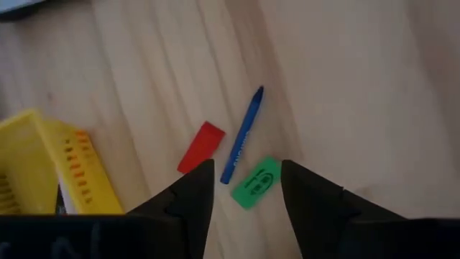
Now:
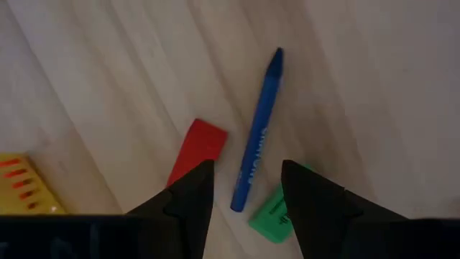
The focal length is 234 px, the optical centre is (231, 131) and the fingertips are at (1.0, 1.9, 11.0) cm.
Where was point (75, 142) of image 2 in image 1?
[122, 125]
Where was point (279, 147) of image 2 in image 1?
[255, 144]
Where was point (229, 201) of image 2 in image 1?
[220, 176]
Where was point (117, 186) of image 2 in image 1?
[146, 162]
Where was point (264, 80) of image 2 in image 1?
[250, 103]
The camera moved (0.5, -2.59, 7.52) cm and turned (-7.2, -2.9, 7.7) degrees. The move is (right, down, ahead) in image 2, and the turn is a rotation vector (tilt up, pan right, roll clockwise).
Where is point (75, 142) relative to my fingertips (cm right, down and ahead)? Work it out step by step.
Same point in image 1: (122, 125)
Lens distortion: small
Corrected for the turn = (122, 125) rotated by (7.2, 2.9, -7.7) degrees = (134, 110)
Disparity in x = 134 − 75 = 59 px
Pixels from centre = 134 − 231 = -97 px
Depth = (focal length × move right − pixels from centre × move ahead) ÷ disparity = (234 × 0.5 − (-97) × 7.52) ÷ 59 = (117 − (-729.44)) ÷ 59 = 846.44 ÷ 59 = 14.3 cm
Right of the camera = (x − centre x) × depth ÷ focal length = (75 − 231) × 14.3 ÷ 234 = -9.5 cm
Down from the camera = (y − centre y) × depth ÷ focal length = (142 − 131) × 14.3 ÷ 234 = 0.7 cm
From the fingertips = (right, down, depth) − fingertips = (-9.5, 0.7, 14.3) − (1.0, 1.9, 11.0) = (-10.5, -1.2, 3.3) cm
Is that point where the fingertips would close? no
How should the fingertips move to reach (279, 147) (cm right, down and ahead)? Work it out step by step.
Same point in image 1: (255, 144)
Lens distortion: small
Corrected for the turn = (255, 144) rotated by (7.2, 2.9, -7.7) degrees = (267, 110)
Disparity in y = 110 − 147 = -37 px
Pixels from centre = 110 − 131 = -21 px
Depth = (focal length × move down − pixels from centre × move ahead) ÷ disparity = (234 × (-2.59) − (-21) × 7.52) ÷ (-37) = (-606.06 − (-157.92)) ÷ (-37) = -448.14 ÷ (-37) = 12.1 cm
Right of the camera = (x − centre x) × depth ÷ focal length = (279 − 231) × 12.1 ÷ 234 = 2.5 cm
Down from the camera = (y − centre y) × depth ÷ focal length = (147 − 131) × 12.1 ÷ 234 = 0.8 cm
From the fingertips = (right, down, depth) − fingertips = (2.5, 0.8, 12.1) − (1.0, 1.9, 11.0) = (1.5, -1.1, 1.1) cm
Is that point where the fingertips would close? maybe
